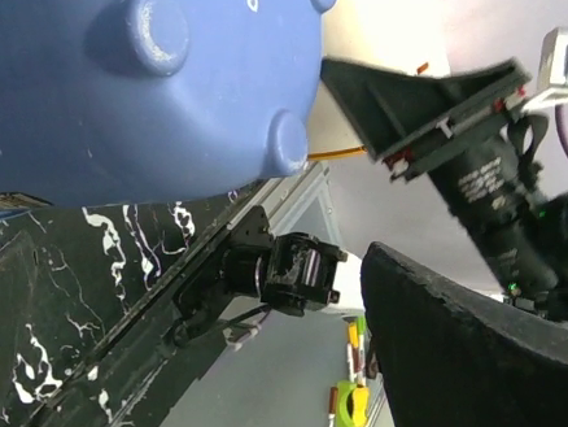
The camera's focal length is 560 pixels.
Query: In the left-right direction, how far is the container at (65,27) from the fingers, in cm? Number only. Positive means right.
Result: -5.8
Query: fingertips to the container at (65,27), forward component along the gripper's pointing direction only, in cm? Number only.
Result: 12.3
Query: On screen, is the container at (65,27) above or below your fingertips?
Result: above
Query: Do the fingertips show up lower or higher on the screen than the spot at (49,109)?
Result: lower
